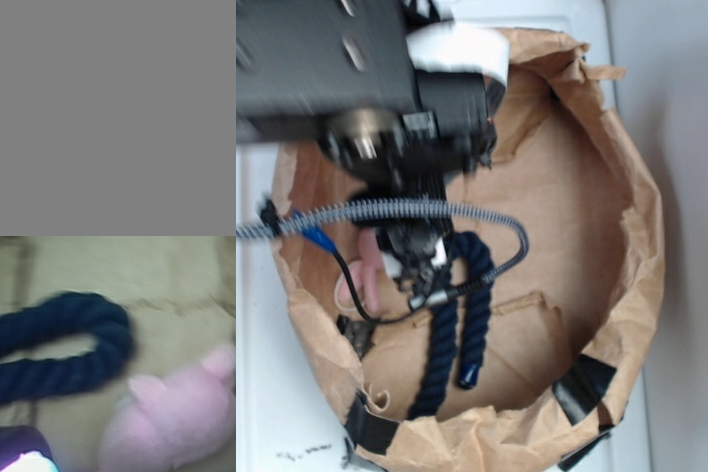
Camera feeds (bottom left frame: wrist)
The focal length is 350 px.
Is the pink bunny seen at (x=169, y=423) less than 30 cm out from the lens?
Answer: Yes
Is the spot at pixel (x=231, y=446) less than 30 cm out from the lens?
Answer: Yes
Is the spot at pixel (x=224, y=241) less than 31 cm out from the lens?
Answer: Yes
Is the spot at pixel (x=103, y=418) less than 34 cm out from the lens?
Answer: Yes
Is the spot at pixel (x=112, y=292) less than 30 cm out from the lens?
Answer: Yes
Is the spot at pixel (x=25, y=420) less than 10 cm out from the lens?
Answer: No
